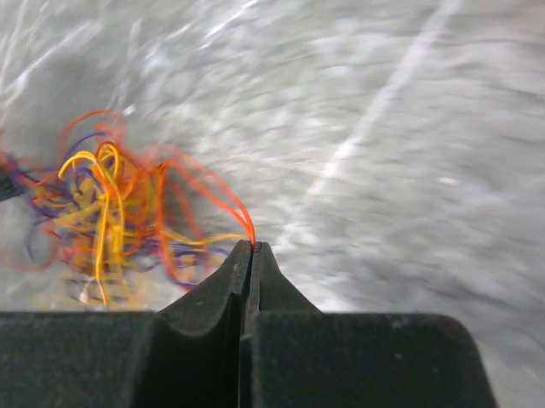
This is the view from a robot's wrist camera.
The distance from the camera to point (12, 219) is 29.9 cm.
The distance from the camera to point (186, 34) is 23.1 cm.
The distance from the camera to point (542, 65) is 15.9 cm.
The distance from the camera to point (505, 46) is 16.4 cm.
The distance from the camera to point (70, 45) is 27.3 cm.
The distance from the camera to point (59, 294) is 27.6 cm.
